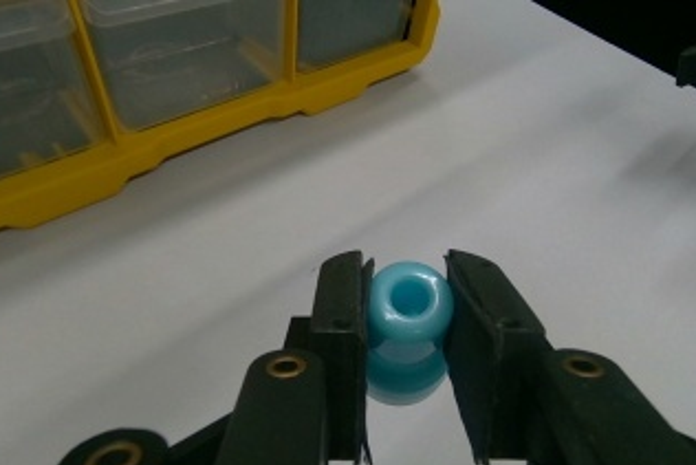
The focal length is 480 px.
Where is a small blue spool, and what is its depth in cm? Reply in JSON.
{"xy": [410, 292], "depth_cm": 9.8}
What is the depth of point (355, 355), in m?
0.07
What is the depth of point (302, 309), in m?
0.24
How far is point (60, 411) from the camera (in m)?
0.19
